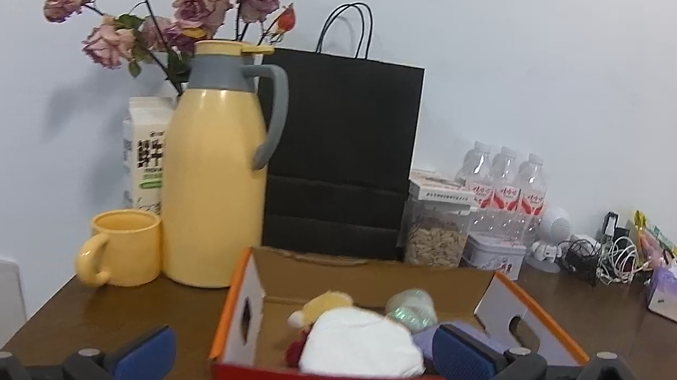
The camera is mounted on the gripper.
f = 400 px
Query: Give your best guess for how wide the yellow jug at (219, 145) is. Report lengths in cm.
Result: 13.1 centimetres
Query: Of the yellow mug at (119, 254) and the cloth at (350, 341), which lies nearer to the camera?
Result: The cloth
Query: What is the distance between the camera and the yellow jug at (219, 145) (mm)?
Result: 460 millimetres
